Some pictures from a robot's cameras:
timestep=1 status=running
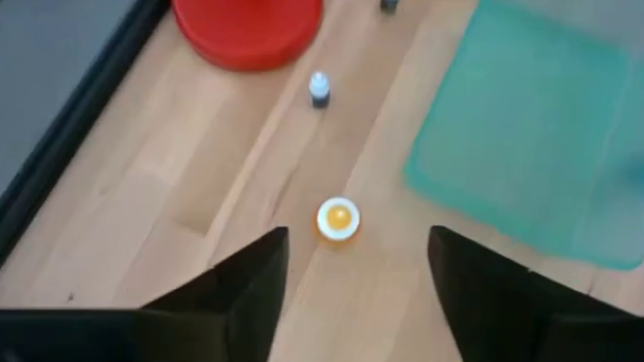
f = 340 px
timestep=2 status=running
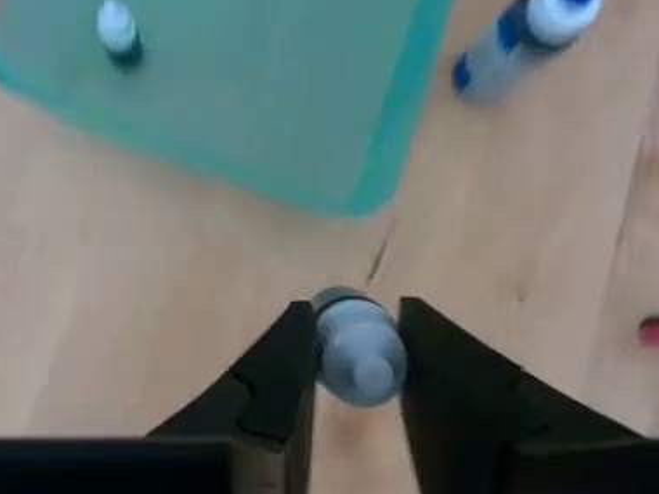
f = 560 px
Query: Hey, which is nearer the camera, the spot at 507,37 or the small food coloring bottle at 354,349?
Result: The small food coloring bottle at 354,349.
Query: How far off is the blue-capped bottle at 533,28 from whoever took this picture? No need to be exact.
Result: 26 centimetres.
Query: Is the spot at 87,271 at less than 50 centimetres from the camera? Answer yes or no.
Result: Yes.
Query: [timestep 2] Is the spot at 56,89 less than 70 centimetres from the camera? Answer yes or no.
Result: Yes.
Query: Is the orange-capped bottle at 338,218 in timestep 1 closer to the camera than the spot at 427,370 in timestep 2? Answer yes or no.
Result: No.
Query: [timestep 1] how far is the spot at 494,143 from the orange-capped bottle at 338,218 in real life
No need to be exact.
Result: 17 centimetres.
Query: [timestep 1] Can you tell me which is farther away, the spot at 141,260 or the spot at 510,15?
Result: The spot at 510,15.
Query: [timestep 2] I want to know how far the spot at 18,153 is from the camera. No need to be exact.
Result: 28 centimetres.
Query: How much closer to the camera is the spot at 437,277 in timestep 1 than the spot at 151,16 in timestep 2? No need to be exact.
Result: 21 centimetres.
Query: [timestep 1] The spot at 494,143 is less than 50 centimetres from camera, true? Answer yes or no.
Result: Yes.
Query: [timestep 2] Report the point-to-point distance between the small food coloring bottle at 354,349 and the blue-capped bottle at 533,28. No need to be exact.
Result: 22 centimetres.
